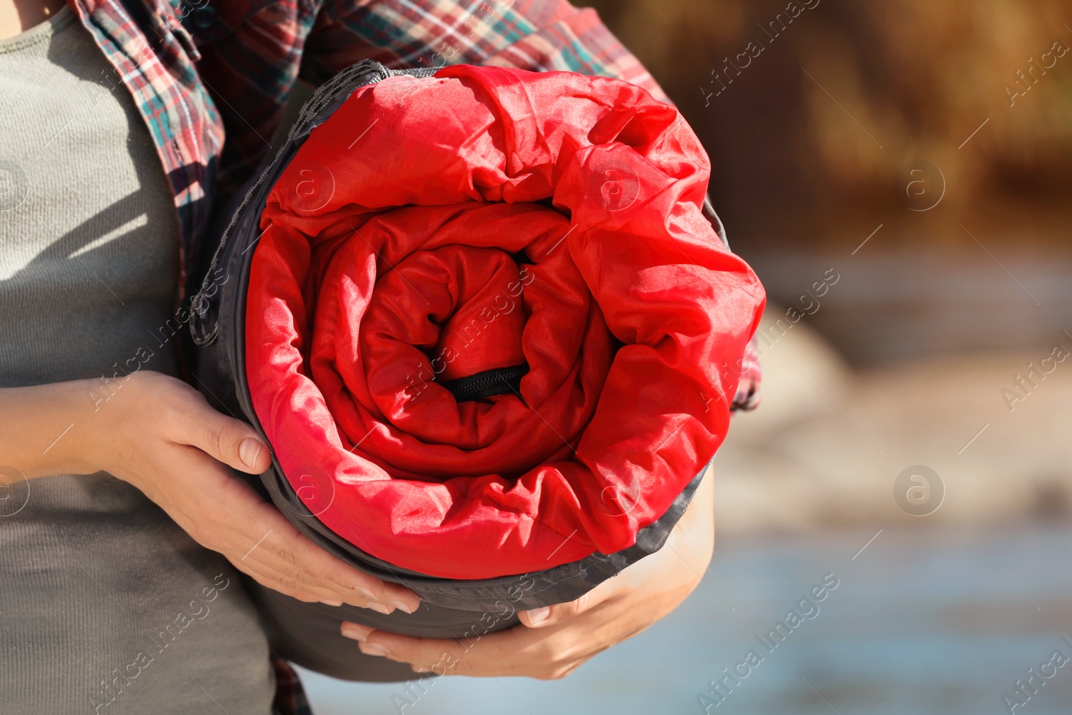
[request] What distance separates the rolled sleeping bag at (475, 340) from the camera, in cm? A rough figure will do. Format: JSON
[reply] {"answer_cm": 60}
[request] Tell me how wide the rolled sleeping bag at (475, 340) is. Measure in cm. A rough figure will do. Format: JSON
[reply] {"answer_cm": 23}
